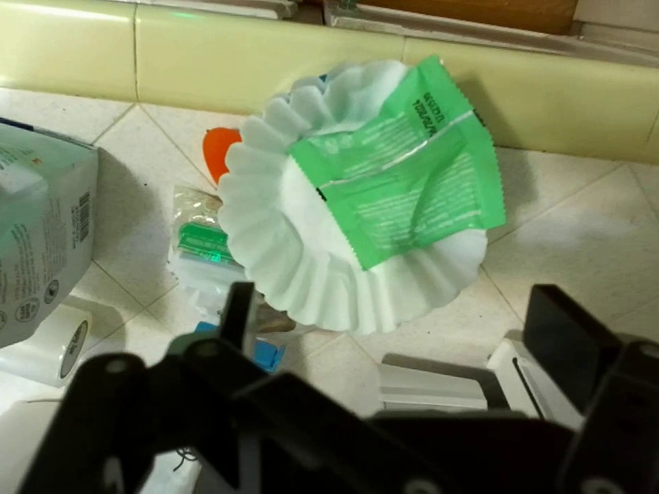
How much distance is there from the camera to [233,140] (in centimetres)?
30.3

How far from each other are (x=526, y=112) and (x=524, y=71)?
0.02 m

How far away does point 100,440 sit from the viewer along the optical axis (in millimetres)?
84

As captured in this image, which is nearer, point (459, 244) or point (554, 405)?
point (459, 244)

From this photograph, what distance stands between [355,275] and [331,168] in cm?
7.1

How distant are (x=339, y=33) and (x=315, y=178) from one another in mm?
87

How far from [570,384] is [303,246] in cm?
18.4

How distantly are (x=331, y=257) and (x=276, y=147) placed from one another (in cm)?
7.8

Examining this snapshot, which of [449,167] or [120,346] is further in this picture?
[120,346]

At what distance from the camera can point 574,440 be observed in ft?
0.27

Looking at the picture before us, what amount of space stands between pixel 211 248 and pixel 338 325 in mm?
88

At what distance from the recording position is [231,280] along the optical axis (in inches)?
11.55

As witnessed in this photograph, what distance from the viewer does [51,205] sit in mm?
267

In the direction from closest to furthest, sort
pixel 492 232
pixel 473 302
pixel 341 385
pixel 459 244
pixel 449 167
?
1. pixel 449 167
2. pixel 459 244
3. pixel 492 232
4. pixel 473 302
5. pixel 341 385

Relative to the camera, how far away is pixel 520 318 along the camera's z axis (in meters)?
0.38

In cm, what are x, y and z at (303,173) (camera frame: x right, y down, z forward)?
(-1.5, -4.2, 28.8)

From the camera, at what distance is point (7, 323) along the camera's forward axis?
0.857ft

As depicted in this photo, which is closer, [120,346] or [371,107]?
[371,107]

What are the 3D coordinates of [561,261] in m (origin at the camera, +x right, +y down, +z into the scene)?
(0.160, 0.010, 0.360)

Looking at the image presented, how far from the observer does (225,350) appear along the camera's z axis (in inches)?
4.50

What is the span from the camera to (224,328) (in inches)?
4.93

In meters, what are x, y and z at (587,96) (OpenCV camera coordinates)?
(0.150, -0.088, 0.306)

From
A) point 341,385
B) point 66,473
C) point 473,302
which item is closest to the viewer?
point 66,473
